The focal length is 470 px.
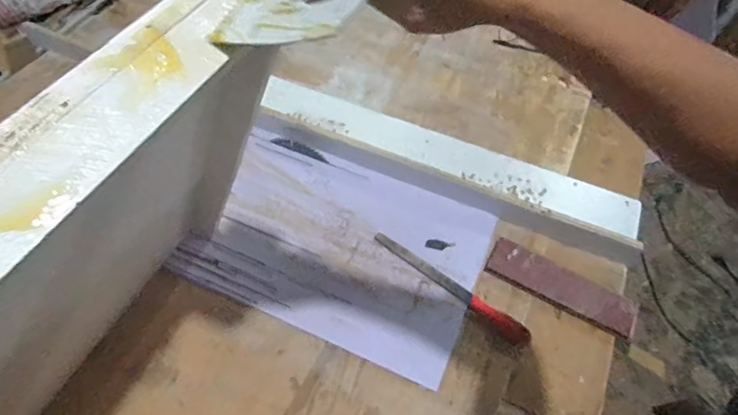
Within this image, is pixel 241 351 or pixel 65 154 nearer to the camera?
pixel 65 154

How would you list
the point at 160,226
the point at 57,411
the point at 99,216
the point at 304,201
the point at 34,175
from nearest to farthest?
the point at 34,175 < the point at 57,411 < the point at 99,216 < the point at 160,226 < the point at 304,201

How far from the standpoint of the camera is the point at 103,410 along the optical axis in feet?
2.232

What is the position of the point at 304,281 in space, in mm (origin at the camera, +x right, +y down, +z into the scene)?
(-110, 128, 799)

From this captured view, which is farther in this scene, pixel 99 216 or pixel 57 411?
pixel 99 216

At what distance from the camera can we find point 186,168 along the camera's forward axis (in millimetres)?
837

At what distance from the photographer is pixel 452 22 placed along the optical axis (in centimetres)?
31.4

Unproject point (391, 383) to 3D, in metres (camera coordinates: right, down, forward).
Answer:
(0.034, 0.264, 0.699)

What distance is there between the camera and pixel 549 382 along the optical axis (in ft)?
2.329

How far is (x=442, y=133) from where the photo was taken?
3.339ft

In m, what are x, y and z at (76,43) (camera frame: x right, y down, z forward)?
(-0.737, -0.413, 1.174)

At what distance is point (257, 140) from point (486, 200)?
0.476m

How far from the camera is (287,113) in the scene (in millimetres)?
989

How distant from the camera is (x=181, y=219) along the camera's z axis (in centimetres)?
82.9

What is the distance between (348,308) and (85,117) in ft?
1.840

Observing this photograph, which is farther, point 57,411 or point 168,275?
point 168,275

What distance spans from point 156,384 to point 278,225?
1.063 ft

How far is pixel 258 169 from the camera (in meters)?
0.930

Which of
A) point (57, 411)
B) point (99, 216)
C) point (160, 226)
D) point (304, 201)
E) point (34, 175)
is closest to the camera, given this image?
point (34, 175)

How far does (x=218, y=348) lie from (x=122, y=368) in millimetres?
143

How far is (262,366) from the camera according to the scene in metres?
0.719

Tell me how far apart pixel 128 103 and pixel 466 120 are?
85.5 cm

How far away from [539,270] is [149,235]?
0.673 m
